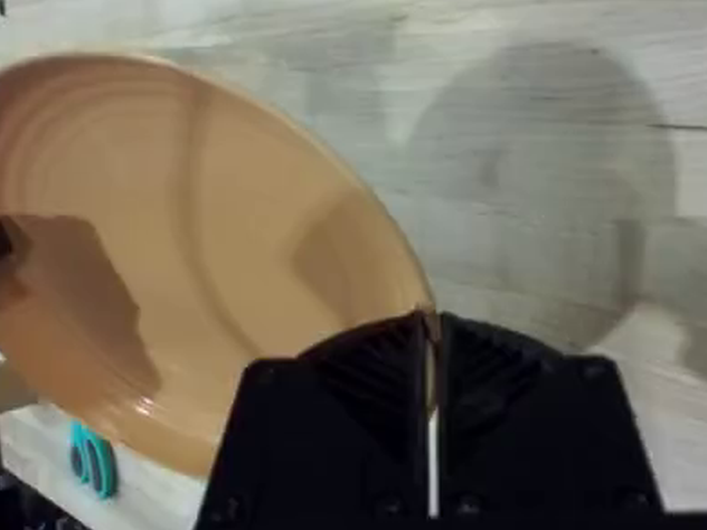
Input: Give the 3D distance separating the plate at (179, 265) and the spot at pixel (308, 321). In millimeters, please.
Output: 48 mm
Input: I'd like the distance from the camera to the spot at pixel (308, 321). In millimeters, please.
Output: 227 mm
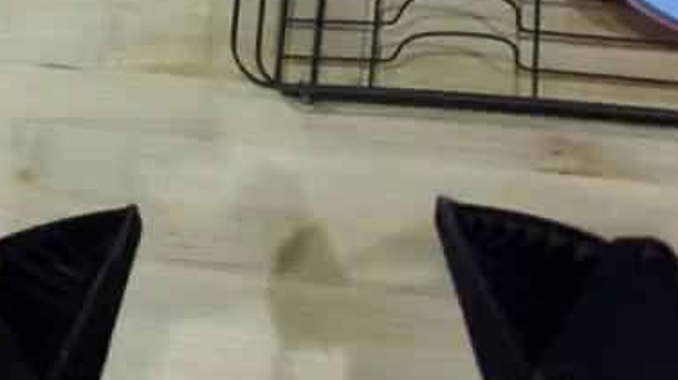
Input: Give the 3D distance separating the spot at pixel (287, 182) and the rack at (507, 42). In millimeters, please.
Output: 185 mm
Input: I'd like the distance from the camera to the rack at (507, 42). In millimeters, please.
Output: 476 mm
